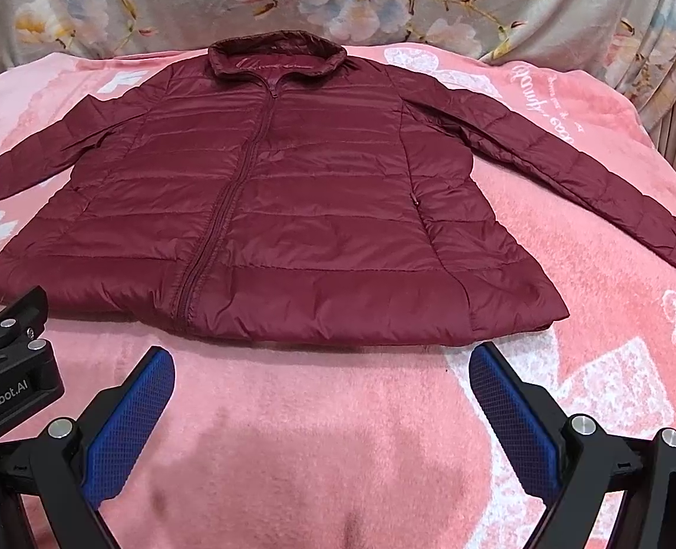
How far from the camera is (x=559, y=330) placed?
24.2cm

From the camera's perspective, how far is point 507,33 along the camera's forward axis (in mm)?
581

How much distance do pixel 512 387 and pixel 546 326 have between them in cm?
17.2

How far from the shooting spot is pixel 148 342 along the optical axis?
238 mm

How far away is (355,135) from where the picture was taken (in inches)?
15.90

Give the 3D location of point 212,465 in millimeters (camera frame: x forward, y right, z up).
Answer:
(185, -72, -114)

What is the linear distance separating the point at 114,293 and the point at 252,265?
104mm

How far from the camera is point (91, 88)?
539 mm

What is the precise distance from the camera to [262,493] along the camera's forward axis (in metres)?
0.176

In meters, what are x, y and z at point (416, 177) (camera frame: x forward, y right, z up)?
(0.342, 0.077, 0.093)

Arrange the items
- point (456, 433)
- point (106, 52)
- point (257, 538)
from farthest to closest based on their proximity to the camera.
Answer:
point (106, 52)
point (456, 433)
point (257, 538)

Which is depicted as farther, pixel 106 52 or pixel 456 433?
pixel 106 52

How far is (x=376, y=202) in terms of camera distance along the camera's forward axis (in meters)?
0.311

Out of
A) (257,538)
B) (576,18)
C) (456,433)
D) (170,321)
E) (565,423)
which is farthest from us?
(576,18)

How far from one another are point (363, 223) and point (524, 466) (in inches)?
9.28

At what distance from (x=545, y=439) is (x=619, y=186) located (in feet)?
1.606

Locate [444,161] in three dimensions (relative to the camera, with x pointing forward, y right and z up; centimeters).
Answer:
(35.7, 11.2, 11.6)

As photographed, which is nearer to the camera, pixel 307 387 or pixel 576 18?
pixel 307 387

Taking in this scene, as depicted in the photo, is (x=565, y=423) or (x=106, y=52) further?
(x=106, y=52)

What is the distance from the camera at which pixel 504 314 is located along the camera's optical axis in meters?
0.218

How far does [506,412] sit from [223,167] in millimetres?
350

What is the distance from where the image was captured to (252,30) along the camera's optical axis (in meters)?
0.596

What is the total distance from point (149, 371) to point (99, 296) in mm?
178
